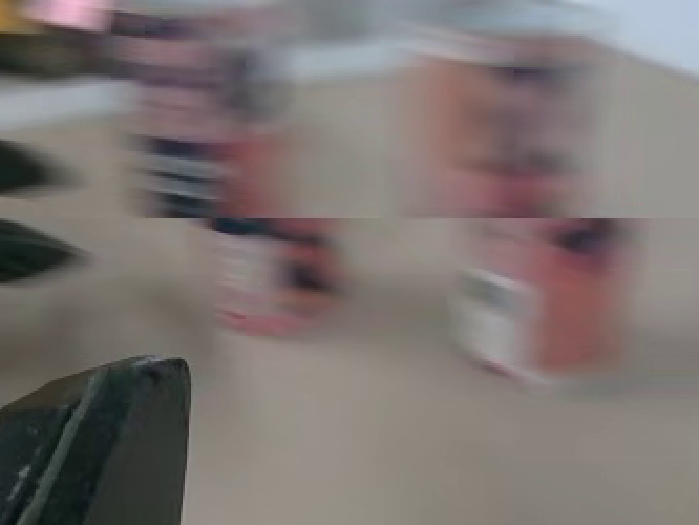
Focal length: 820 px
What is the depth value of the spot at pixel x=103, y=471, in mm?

Looks like 68 mm.

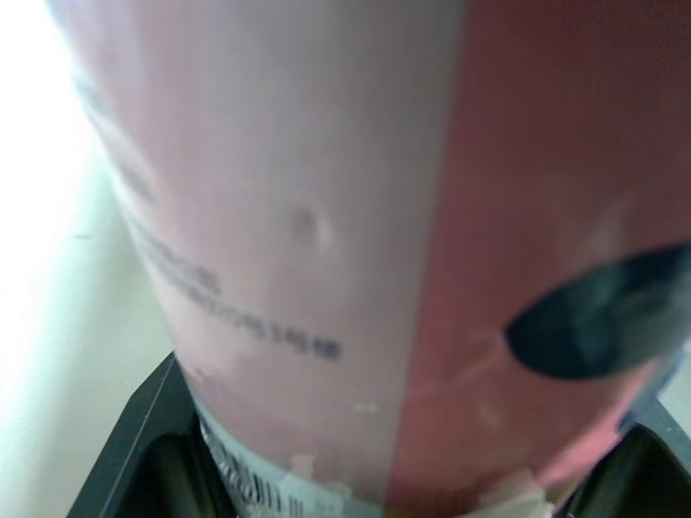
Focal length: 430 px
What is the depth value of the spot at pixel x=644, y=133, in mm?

Looks like 40 mm.

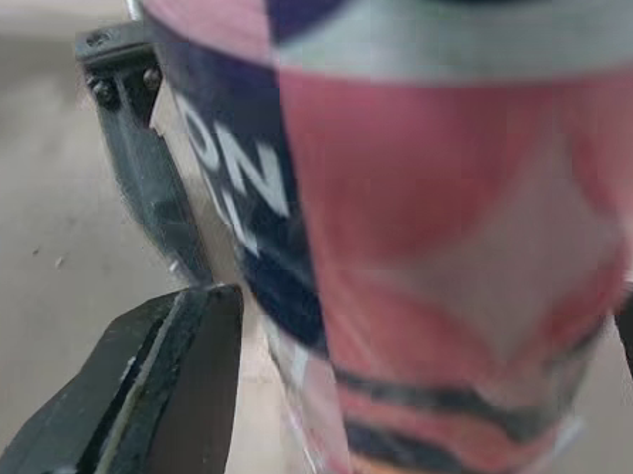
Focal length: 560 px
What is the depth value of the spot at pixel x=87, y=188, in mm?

Looks like 186 mm.

